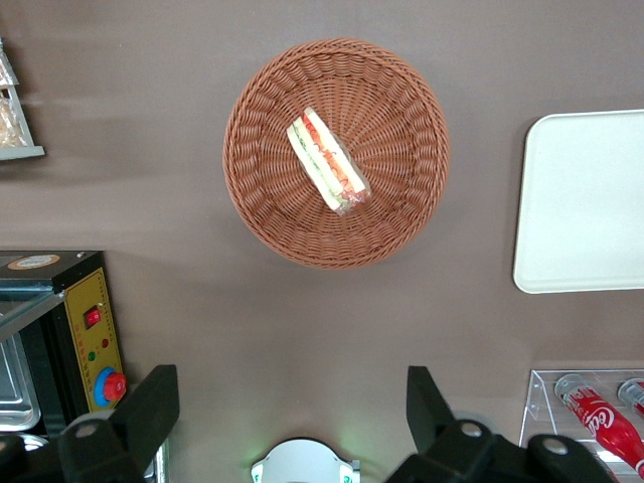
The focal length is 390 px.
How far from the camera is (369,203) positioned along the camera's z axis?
56.5 centimetres

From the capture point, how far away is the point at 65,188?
58.1 centimetres

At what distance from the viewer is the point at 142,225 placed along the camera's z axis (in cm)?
59.6

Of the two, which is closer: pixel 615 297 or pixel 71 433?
pixel 71 433

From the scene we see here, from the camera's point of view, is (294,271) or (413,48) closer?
(413,48)

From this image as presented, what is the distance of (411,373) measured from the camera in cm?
14.1

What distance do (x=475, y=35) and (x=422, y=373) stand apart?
20.34 inches

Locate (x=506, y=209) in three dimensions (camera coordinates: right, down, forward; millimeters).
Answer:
(269, -55, 576)

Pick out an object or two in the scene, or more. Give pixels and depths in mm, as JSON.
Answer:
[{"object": "tray", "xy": [584, 201], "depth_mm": 568}, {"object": "sandwich", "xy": [329, 164], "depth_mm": 460}, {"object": "basket", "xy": [273, 211], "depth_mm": 564}]

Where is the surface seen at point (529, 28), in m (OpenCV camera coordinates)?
(0.266, -0.283, 0.503)

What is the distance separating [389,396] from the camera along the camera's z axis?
681mm

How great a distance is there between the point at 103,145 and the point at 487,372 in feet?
2.313

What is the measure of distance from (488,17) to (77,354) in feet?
2.335

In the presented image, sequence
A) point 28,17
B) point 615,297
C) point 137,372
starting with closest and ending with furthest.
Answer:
point 28,17, point 615,297, point 137,372

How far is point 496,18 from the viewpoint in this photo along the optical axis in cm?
50.0

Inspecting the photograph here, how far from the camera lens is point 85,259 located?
1.837 feet

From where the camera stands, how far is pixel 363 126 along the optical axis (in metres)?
0.525

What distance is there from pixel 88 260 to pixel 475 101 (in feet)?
1.949
